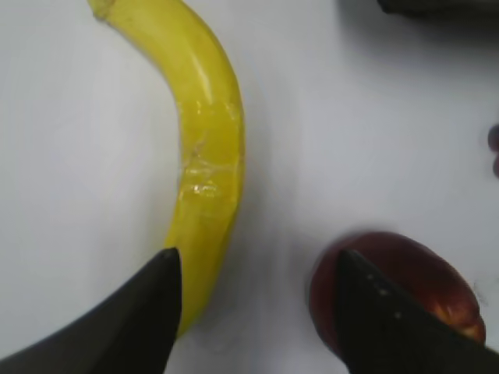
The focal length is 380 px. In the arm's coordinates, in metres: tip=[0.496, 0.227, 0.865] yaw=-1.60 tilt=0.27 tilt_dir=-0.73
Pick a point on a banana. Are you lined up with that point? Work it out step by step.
Banana: pixel (164, 27)
Going straight down, the gripper lands at: (231, 218)
Error right in the image ≈ -0.032 m
Error up in the image ≈ 0.092 m
Image right, in the arm's axes = (cos(yaw), sin(yaw)) = (cos(-1.60), sin(-1.60)) = (-0.029, -1.000)
Image up, in the arm's axes = (-sin(yaw), cos(yaw)) = (1.000, -0.029)
Move = error right × image right + error up × image up = -0.032 × (-0.029, -1.000) + 0.092 × (1.000, -0.029) = (0.093, 0.029) m
Goal = tip + move = (0.496, 0.227) + (0.093, 0.029) = (0.589, 0.256) m
Length of the move = √(0.093² + 0.029²) = 0.097 m
Lined up (within 0.02 m)? 0.097 ≥ 0.02, so no
